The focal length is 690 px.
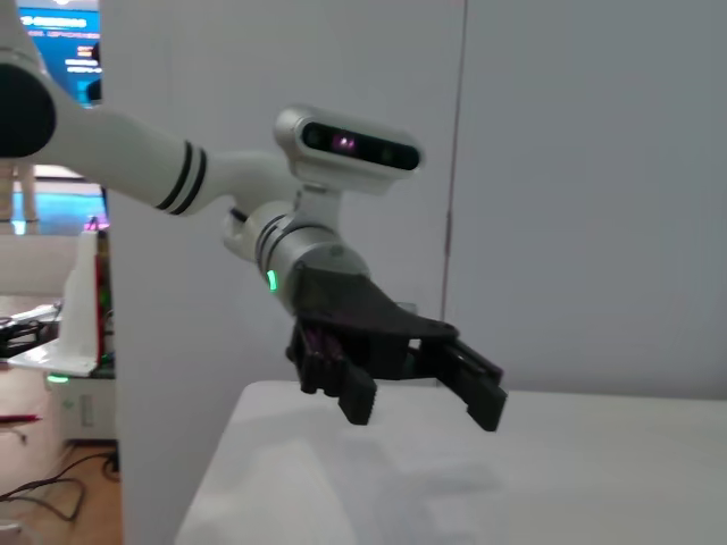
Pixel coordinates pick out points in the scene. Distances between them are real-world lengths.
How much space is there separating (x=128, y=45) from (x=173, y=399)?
396mm

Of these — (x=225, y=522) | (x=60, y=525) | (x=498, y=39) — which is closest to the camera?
(x=225, y=522)

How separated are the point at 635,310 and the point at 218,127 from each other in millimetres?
500

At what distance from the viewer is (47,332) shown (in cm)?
332.0

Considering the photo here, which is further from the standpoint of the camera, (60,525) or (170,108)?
(60,525)

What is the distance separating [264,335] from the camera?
79.3cm

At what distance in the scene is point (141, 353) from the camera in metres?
0.801

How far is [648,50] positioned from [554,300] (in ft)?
0.904

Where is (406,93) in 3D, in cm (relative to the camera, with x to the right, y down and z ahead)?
(3.6, -18.9, 71.9)

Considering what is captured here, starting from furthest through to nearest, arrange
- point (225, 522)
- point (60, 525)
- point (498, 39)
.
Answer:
point (60, 525)
point (498, 39)
point (225, 522)

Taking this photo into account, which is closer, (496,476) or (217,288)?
(496,476)

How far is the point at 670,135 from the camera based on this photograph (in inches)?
28.54

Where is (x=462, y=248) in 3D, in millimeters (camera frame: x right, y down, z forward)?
(101, -29, 759)

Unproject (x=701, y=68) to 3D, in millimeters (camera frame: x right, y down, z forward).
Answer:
(336, -210, 707)

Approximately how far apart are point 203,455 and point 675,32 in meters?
0.697

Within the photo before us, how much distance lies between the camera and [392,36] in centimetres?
70.6

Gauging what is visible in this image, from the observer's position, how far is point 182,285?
2.562ft

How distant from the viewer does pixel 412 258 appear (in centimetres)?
76.4

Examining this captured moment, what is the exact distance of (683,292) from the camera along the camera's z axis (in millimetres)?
766

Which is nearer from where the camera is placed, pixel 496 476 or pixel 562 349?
pixel 496 476

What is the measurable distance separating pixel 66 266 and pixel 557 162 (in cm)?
380.8

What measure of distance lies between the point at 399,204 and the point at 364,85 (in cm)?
13.0

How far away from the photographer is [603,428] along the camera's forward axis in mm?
691
